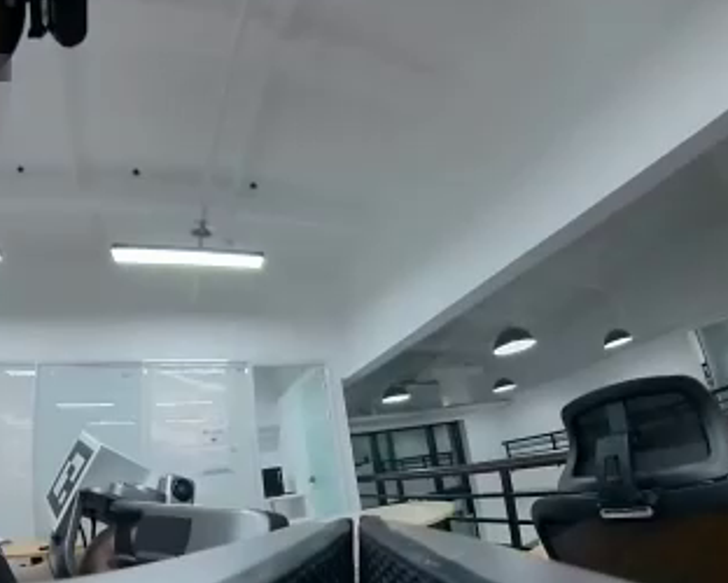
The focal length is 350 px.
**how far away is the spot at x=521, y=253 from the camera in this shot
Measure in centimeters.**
roughly 211.0 cm

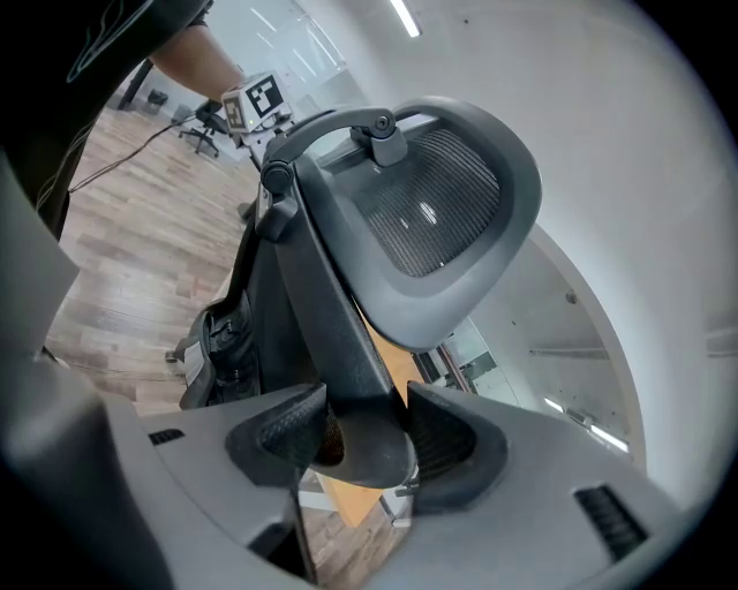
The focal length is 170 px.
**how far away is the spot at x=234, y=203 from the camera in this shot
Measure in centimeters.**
roughly 170.9 cm

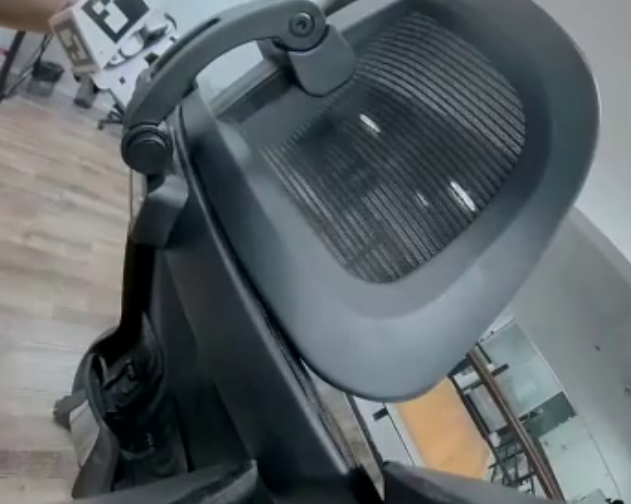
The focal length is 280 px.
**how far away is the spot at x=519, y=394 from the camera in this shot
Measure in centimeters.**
roughly 544.2 cm

